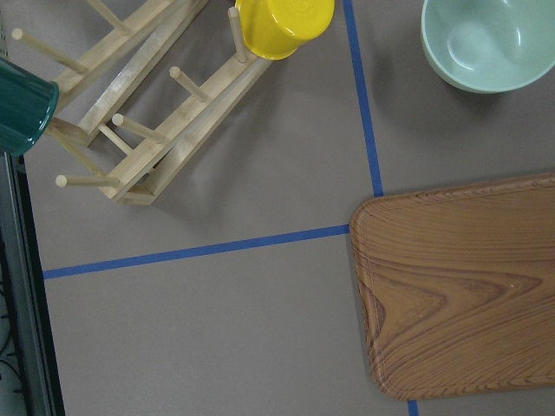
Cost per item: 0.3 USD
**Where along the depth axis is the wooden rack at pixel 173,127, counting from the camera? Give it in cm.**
37.4 centimetres

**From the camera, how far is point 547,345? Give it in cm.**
40.2 centimetres

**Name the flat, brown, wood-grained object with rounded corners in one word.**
Tray

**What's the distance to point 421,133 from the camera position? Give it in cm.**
42.8 centimetres

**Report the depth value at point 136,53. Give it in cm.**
45.3 centimetres

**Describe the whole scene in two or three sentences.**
A grey surface marked with blue lines holds a wooden rack with pegs, a brown wood-grain tray and a pale green bowl. A yellow cup and a dark green cup are at the rack. A dark-edged object is partly visible along the left side.

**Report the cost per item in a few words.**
0.3 USD per item

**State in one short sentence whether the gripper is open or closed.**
No gripper fingers are clearly visible, so I can't tell whether it is open or closed.

